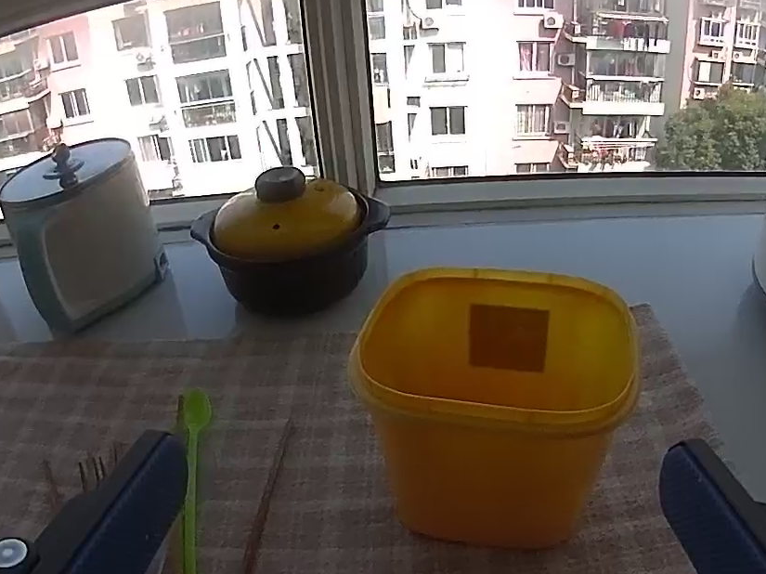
To put the orange plastic tub @ 498,384 at the image centre by sliding the object itself, should it move right or left?
=> left
Counting pixel columns from the left edge, does the orange plastic tub @ 498,384 come after the middle column?
=> yes
